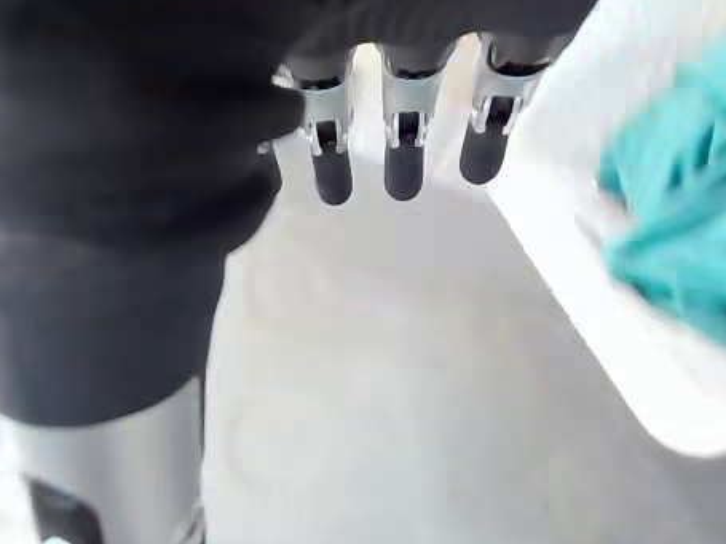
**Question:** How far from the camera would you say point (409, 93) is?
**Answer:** 15.3 centimetres

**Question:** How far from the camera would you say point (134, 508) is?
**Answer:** 7.1 centimetres

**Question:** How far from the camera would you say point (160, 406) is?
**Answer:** 6.7 centimetres

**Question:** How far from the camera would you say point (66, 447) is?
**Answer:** 6.3 centimetres

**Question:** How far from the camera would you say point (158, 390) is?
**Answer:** 6.5 centimetres

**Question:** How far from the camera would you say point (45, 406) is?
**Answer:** 5.9 centimetres

